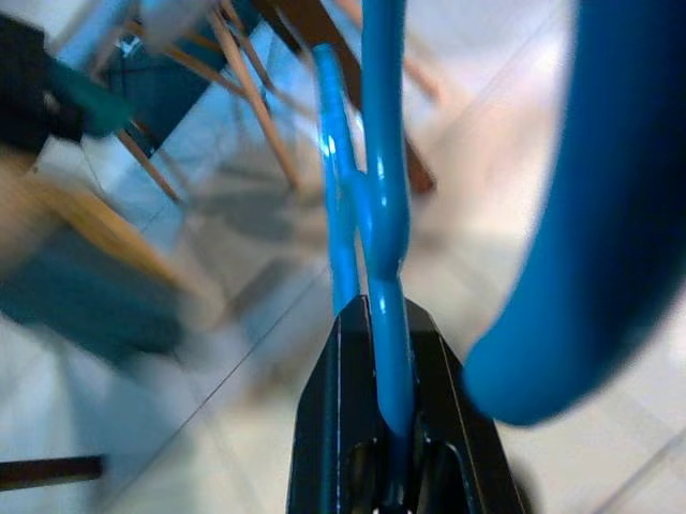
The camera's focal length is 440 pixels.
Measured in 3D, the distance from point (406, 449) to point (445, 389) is 1 centimetre.
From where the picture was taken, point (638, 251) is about 4 centimetres away.
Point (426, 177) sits 79 centimetres from the camera.
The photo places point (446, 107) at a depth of 86 centimetres.
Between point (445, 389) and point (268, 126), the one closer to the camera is point (445, 389).
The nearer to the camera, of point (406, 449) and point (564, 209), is point (564, 209).
